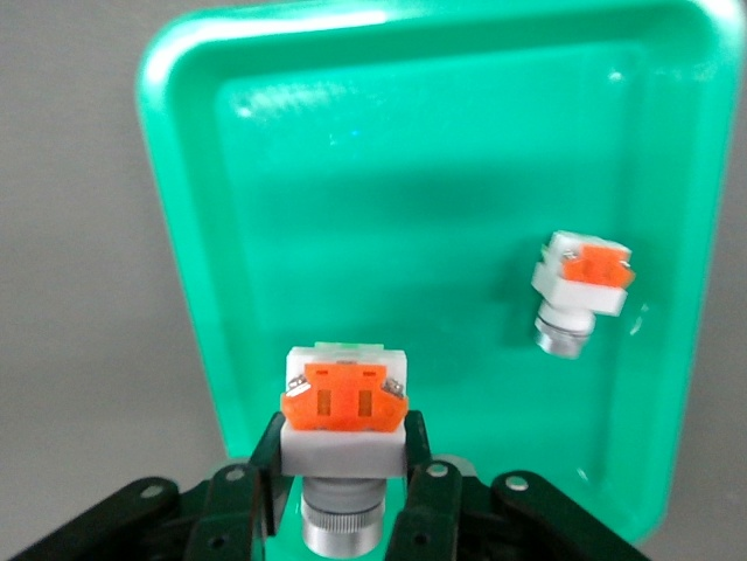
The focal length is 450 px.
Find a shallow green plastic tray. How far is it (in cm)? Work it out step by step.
Location: (369, 164)
Edge pixels: (158, 185), (706, 274)
Apparent size = sqrt((706 - 158)^2 + (274 - 185)^2) = 555 px
Physical size: about 27.0 cm
Depth = focal length * physical size / apparent size = 450 * 27.0 / 555 = 21.9 cm
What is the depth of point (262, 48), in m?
0.197
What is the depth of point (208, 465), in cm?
29.8
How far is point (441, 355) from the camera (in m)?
0.272
